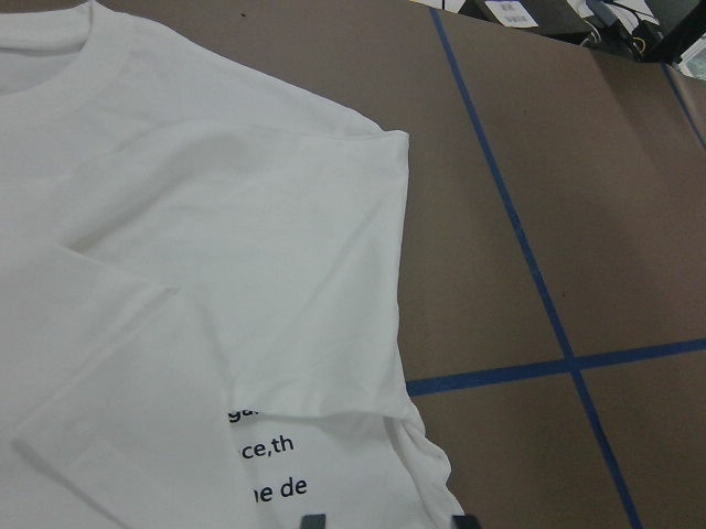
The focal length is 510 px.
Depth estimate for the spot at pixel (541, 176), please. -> ~48.5 cm
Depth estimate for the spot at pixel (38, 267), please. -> ~26.4 cm
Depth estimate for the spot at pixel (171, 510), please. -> ~23.4 cm
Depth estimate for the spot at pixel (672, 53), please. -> ~74.6 cm
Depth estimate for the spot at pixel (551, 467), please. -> ~33.5 cm
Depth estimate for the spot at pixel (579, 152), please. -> ~53.3 cm
